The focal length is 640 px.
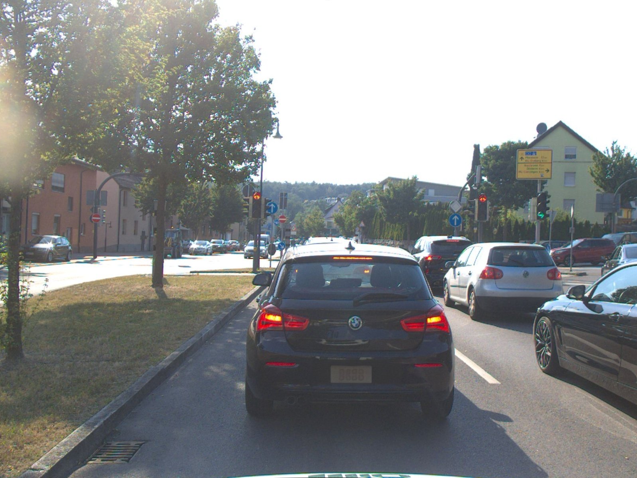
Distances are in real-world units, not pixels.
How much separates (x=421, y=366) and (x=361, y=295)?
27.0 inches

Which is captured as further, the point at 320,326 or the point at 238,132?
the point at 238,132

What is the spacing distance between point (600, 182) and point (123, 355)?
58.8 m

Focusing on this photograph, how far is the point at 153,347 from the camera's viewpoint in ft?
26.1

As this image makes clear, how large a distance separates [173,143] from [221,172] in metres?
2.18

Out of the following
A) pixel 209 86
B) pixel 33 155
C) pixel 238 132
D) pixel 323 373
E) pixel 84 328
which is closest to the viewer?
pixel 323 373

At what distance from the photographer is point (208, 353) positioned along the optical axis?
851 cm

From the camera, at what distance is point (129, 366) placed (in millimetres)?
6857

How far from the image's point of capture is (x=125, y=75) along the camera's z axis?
20.7ft

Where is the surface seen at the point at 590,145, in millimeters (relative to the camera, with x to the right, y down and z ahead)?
(28974, -9511, 68092)

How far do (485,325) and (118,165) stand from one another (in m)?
9.40

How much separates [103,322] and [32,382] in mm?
4553

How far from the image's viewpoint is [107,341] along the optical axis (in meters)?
8.49

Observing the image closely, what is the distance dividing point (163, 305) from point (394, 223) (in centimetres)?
5015

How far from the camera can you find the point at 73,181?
5114 cm

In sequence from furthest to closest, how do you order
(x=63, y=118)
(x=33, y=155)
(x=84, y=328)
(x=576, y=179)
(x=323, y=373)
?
(x=576, y=179) → (x=84, y=328) → (x=33, y=155) → (x=63, y=118) → (x=323, y=373)

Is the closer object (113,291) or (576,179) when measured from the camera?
(113,291)

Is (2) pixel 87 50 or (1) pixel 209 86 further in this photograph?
(1) pixel 209 86

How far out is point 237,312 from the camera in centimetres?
1290

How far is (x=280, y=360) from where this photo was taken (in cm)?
485

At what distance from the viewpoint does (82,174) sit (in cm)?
5285

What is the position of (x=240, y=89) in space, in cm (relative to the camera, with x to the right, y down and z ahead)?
(-217, -399, 1797)

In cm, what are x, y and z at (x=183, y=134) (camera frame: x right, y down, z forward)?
(-310, -227, 1474)
